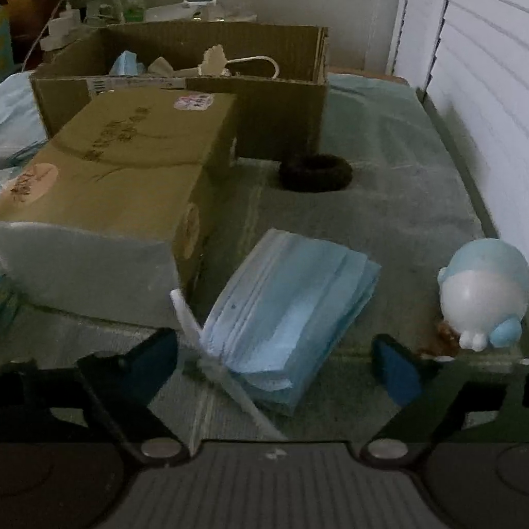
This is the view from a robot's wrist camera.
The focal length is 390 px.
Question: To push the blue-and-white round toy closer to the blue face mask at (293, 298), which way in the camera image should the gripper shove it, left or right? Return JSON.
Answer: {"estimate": "left"}

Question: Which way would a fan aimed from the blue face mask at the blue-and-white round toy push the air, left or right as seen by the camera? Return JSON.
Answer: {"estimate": "right"}

